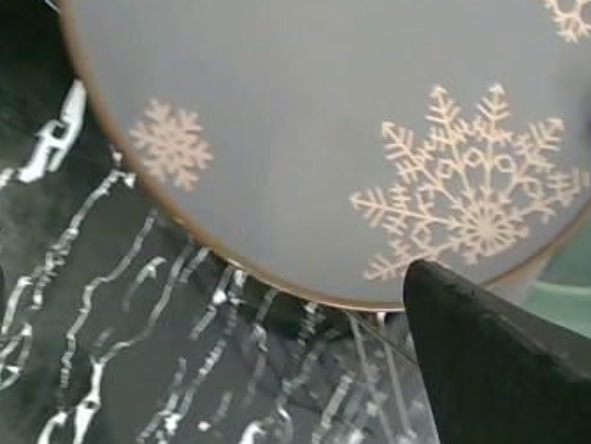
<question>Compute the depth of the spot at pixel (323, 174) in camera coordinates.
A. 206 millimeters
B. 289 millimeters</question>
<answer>A. 206 millimeters</answer>
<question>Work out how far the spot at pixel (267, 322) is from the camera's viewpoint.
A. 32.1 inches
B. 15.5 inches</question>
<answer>B. 15.5 inches</answer>
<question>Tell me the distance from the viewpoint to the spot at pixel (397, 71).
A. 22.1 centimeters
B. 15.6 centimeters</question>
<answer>A. 22.1 centimeters</answer>
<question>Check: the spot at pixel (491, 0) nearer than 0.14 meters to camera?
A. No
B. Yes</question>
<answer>A. No</answer>
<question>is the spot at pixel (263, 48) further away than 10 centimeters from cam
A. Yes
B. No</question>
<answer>A. Yes</answer>
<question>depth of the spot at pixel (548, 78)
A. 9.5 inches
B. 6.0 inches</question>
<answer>A. 9.5 inches</answer>
